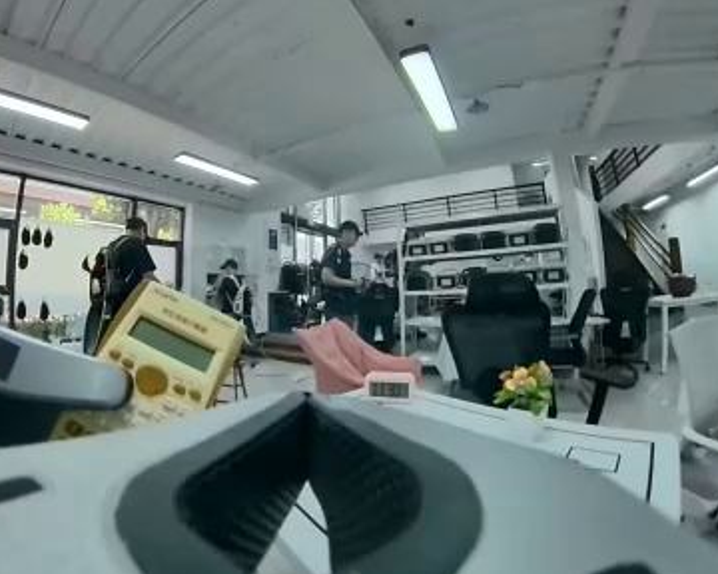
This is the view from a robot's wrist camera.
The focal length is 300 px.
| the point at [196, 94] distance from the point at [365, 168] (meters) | 2.59 |
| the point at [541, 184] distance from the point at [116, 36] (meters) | 5.15 |
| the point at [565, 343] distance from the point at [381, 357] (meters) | 1.78 |
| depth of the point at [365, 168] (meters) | 4.19 |
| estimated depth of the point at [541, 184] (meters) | 3.99 |
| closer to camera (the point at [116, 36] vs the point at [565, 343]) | point at [116, 36] |
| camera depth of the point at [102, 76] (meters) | 1.53 |
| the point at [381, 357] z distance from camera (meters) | 2.09 |
